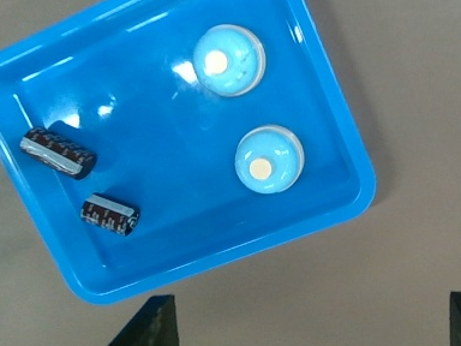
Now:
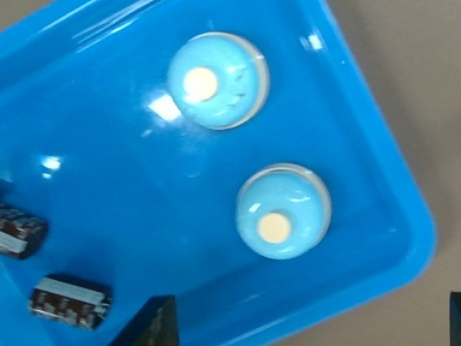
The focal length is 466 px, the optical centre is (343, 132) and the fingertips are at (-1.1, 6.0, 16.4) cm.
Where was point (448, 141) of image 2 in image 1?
[394, 118]
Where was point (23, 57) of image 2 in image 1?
[90, 32]
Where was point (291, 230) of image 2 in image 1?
[273, 171]
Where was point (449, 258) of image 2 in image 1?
[389, 206]
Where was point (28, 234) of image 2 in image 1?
[83, 161]
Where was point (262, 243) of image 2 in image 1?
[251, 179]
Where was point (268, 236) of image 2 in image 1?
[256, 174]
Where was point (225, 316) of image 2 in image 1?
[221, 233]
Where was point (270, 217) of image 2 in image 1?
[258, 160]
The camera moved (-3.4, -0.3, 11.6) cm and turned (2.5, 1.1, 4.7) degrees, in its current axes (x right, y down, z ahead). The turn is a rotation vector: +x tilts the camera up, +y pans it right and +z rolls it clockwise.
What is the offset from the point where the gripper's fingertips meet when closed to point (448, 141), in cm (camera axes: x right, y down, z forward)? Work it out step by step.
In image 1: (394, 118)
Lens distortion: small
Corrected for the turn = (394, 118) rotated by (-2.5, -1.1, -4.7) degrees = (384, 135)
Shift in x = 384 − 448 = -64 px
Pixels from centre = 384 − 343 = 41 px
Depth = (focal length × move right − pixels from centre × move ahead) / shift = (466 × (-3.4) − 41 × 11.6) / (-64) = (-1584.4 − 475.6) / (-64) = -2060 / (-64) = 32.2 cm
Right of the camera = (x − centre x) × depth / focal length = (448 − 343) × 32.2 / 466 = 7.3 cm
Down from the camera = (y − centre y) × depth / focal length = (141 − 132) × 32.2 / 466 = 0.6 cm
From the fingertips = (right, down, depth) − fingertips = (7.3, 0.6, 32.2) − (-1.1, 6.0, 16.4) = (8.4, -5.4, 15.8) cm
Is that point where the fingertips would close? no
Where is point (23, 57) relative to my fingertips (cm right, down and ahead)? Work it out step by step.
In image 1: (90, 32)
Lens distortion: small
Corrected for the turn = (90, 32) rotated by (-2.5, -1.1, -4.7) degrees = (74, 74)
Shift in x = 74 − 23 = 51 px
Pixels from centre = 74 − 343 = -269 px
Depth = (focal length × move right − pixels from centre × move ahead) / shift = (466 × (-3.4) − (-269) × 11.6) / 51 = (-1584.4 − (-3120.4)) / 51 = 1536 / 51 = 30.1 cm
Right of the camera ≈ -20.9 cm
Down from the camera ≈ -5.0 cm
From the fingertips = (right, down, depth) − fingertips = (-20.9, -5.0, 30.1) − (-1.1, 6.0, 16.4) = (-19.8, -11.0, 13.7) cm
Is that point where the fingertips would close? no
